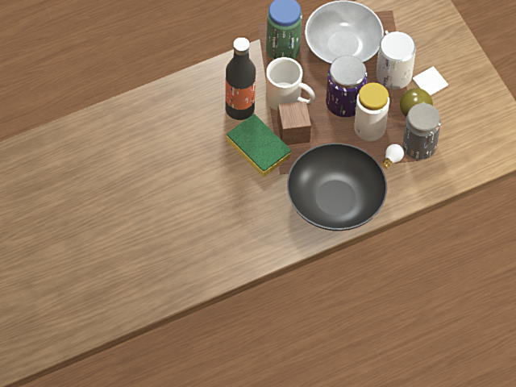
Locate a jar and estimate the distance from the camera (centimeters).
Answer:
[372, 111], 478.9 centimeters

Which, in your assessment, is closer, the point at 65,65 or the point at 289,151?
the point at 289,151

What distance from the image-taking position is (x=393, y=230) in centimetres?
584.5

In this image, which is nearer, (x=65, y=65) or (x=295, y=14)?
(x=295, y=14)

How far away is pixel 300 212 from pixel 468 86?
47.1 cm

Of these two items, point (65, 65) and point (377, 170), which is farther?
point (65, 65)

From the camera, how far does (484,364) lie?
5668 millimetres

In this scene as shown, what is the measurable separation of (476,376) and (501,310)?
0.620ft

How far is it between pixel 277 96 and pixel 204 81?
17.2cm

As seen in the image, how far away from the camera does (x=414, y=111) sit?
4.79 metres

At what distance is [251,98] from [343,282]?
1.03 m

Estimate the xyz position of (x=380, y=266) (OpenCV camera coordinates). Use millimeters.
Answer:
(292, 174, 5795)

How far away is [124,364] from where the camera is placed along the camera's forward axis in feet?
18.54

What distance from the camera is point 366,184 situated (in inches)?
189.78

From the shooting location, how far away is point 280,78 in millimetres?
4934

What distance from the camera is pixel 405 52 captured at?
4862 millimetres

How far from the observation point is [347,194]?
15.801 ft

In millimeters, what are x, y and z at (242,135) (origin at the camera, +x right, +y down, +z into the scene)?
(-31, -117, 4854)

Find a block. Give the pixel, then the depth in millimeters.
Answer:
(293, 122), 4827 millimeters
